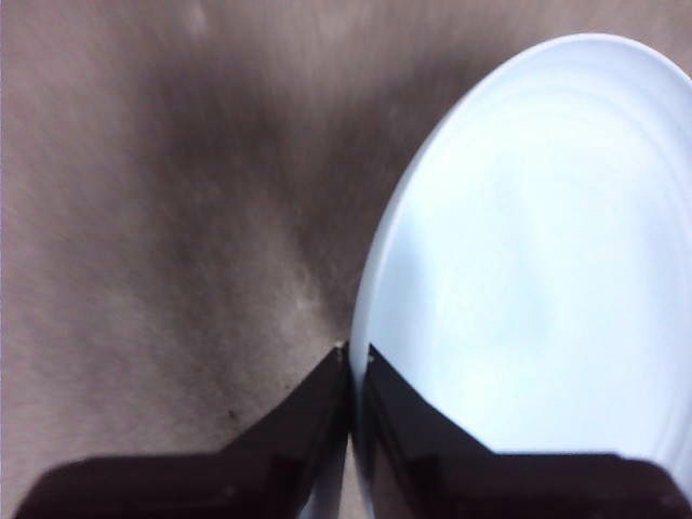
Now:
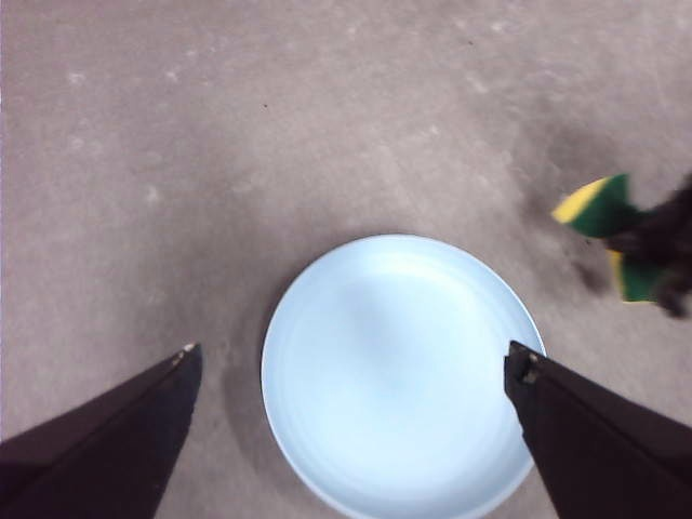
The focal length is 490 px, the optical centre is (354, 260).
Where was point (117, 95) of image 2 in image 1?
out of view
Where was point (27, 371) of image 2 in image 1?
[16, 270]
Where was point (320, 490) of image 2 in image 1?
hidden
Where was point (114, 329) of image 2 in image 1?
[141, 221]
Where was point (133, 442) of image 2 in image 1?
on the gripper
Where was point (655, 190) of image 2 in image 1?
out of view
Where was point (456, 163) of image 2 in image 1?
[662, 18]
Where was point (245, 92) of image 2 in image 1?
out of view
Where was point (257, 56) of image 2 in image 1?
out of view
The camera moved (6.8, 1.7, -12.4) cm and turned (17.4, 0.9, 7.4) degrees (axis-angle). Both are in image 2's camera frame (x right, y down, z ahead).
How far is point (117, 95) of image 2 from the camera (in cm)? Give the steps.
In image 1: out of view, so can't triangulate
Depth by eye ≈ 43.9 cm
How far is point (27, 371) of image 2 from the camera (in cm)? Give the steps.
In image 1: (16, 270)
Lens distortion: small
Without the rotation = (16, 270) rotated by (-17.4, -0.9, -7.4) degrees = (-5, 474)
Shift in y = 474 - 371 = 103 px
Pixels from centre = 474 - 260 = 214 px
Depth = (focal length * move down - pixels from centre * move ahead) / shift = (490 * 1.7 - 214 * (-12.4)) / 103 = (833 - (-2653.6)) / 103 = 3486.6 / 103 = 33.9 cm
